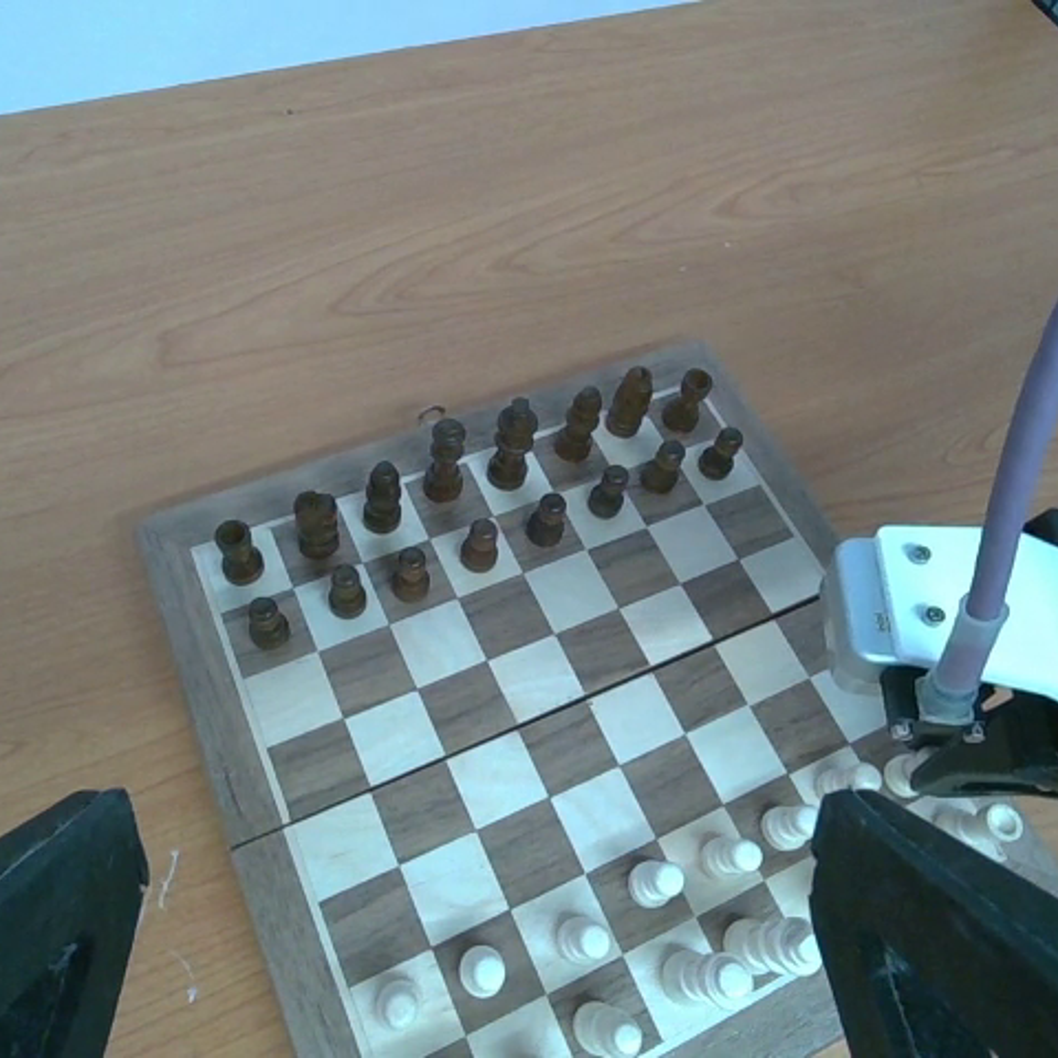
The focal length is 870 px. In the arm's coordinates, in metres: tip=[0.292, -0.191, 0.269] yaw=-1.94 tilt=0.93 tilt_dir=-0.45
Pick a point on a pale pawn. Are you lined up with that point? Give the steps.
Pale pawn: at (779, 946)
Spot straight below the gripper: (407, 947)
Error right in the picture ≈ 0.130 m
Error up in the picture ≈ 0.000 m
Picture right, in the arm's axes = (cos(yaw), sin(yaw)) = (cos(-1.94), sin(-1.94)) = (-0.361, -0.933)
Picture up, in the arm's axes = (-sin(yaw), cos(yaw)) = (0.933, -0.361)
Move = error right × picture right + error up × picture up = 0.130 × (-0.361, -0.933) + 0.000 × (0.933, -0.361) = (-0.047, -0.121) m
Goal = tip + move = (0.292, -0.191) + (-0.047, -0.121) = (0.245, -0.312) m
Length of the move = √((-0.047)² + (-0.121)²) = 0.130 m
Lined up (within 0.02 m)? 0.130 ≥ 0.02, so no
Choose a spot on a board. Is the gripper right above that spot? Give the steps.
Board: at (446, 772)
Spot straight below the gripper: (407, 947)
Error right in the picture ≈ 0.012 m
Error up in the picture ≈ 0.060 m
Picture right, in the arm's axes = (cos(yaw), sin(yaw)) = (cos(-1.94), sin(-1.94)) = (-0.361, -0.933)
Picture up, in the arm's axes = (-sin(yaw), cos(yaw)) = (0.933, -0.361)
Move = error right × picture right + error up × picture up = 0.012 × (-0.361, -0.933) + 0.060 × (0.933, -0.361) = (0.052, -0.033) m
Goal = tip + move = (0.292, -0.191) + (0.052, -0.033) = (0.344, -0.224) m
Length of the move = √(0.052² + (-0.033)²) = 0.062 m
Lined up (within 0.02 m)? 0.062 ≥ 0.02, so no
